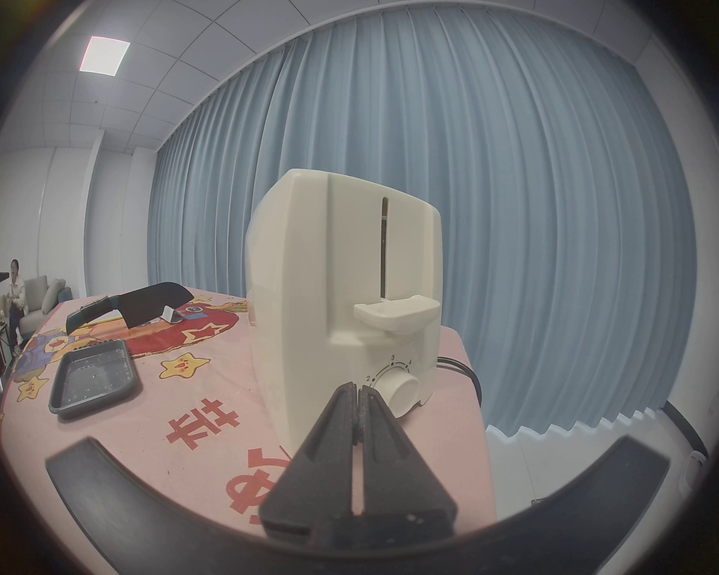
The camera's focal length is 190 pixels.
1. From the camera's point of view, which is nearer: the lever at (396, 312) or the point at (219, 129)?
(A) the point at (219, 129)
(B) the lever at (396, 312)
B
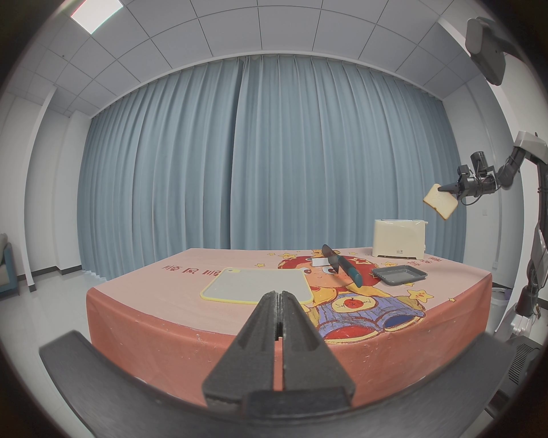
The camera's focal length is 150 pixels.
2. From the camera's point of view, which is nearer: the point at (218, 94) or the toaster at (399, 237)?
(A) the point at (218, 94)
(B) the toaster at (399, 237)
B
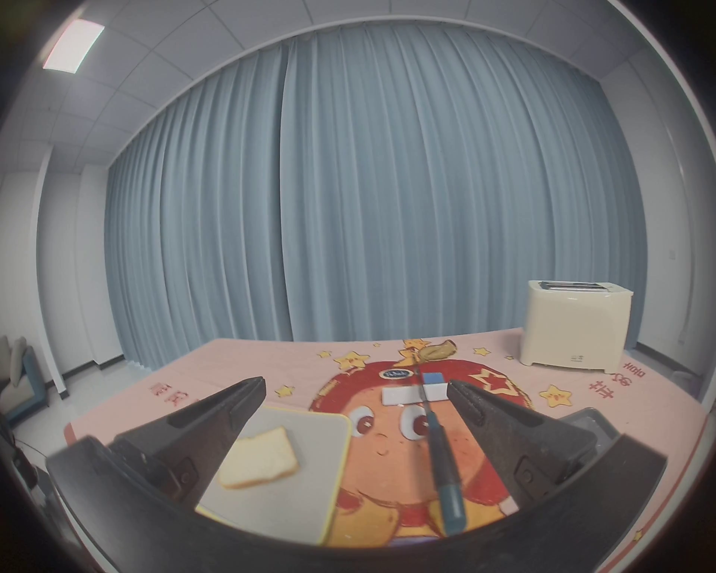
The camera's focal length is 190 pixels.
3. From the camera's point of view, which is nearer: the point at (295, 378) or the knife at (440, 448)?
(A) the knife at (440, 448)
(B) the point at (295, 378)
A
